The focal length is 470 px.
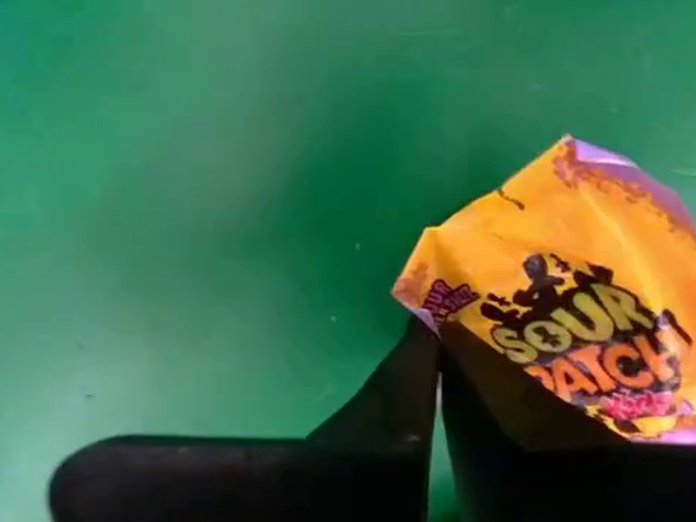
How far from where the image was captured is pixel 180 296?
0.350 feet

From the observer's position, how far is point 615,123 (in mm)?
96

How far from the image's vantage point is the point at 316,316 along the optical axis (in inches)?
4.29

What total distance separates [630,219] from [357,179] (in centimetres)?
5.7

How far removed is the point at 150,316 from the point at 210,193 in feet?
0.10

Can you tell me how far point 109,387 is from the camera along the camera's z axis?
0.11m

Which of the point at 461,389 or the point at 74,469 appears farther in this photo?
the point at 461,389

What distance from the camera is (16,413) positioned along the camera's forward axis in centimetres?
11.5

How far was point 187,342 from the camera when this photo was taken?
4.33 inches

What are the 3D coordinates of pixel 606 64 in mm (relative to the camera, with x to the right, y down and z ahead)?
(53, -40, 92)

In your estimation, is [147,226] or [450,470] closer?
[147,226]

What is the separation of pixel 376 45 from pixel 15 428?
121 mm

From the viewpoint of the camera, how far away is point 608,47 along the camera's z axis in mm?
91

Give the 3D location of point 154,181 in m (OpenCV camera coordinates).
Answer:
(-0.039, -0.016, 0.099)

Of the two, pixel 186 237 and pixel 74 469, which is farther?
pixel 186 237

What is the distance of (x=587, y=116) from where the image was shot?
9.5 centimetres

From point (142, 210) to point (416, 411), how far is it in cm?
7.1

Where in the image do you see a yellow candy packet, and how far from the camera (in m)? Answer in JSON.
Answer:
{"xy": [608, 326], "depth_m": 0.093}
